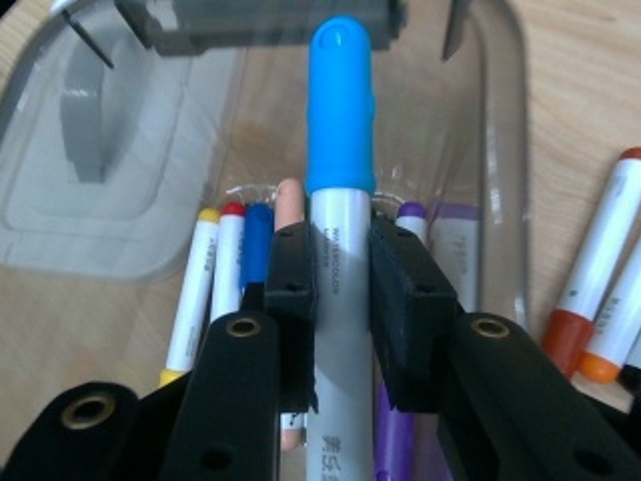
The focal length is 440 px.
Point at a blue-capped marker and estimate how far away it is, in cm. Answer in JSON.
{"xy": [341, 109], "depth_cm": 10.5}
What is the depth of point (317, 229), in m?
0.105
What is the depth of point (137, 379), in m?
0.245
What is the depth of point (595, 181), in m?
0.217
